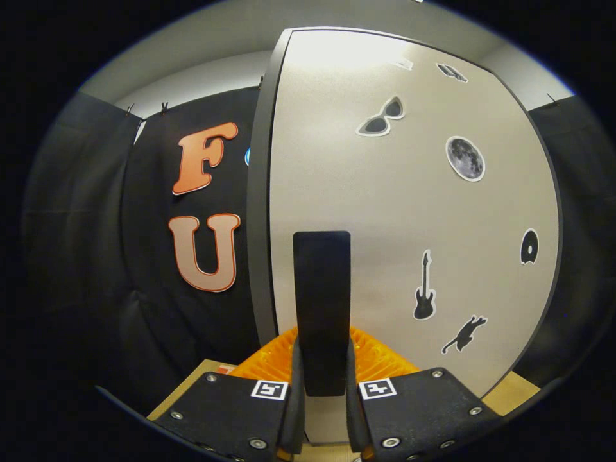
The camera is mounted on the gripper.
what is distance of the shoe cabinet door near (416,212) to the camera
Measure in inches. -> 5.4 inches
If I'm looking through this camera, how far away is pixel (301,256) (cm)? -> 10.8 centimeters
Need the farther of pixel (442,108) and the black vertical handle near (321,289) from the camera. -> Pixel (442,108)
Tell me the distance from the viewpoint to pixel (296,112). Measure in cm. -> 14.5 centimeters
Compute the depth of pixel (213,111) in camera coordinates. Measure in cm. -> 75.3 centimeters
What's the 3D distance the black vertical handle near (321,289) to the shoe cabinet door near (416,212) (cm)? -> 9.2 centimeters
